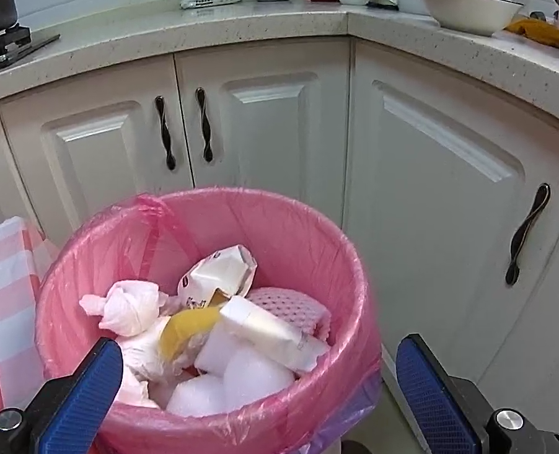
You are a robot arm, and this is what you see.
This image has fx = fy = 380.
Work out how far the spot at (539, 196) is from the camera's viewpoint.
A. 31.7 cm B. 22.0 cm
A
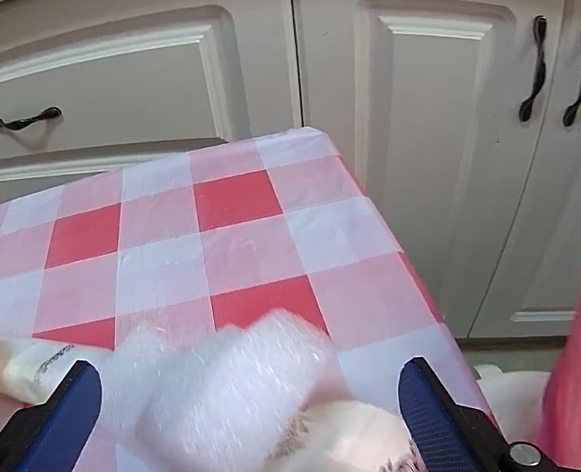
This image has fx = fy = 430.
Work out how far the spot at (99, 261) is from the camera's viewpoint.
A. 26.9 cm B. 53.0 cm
A
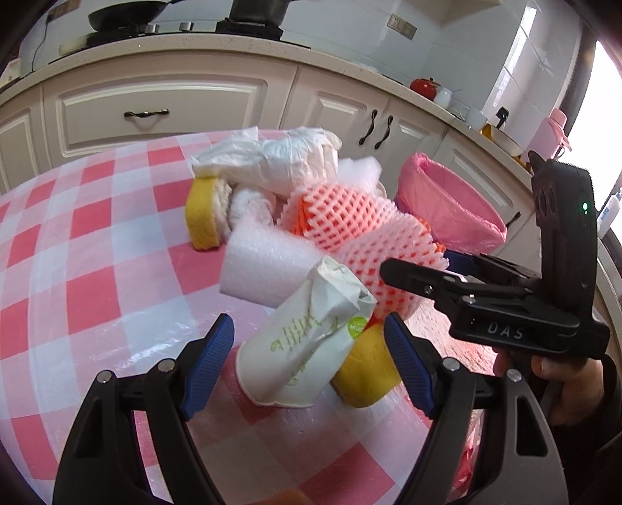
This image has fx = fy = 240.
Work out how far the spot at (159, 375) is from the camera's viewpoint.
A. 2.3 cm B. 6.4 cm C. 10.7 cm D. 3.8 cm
B
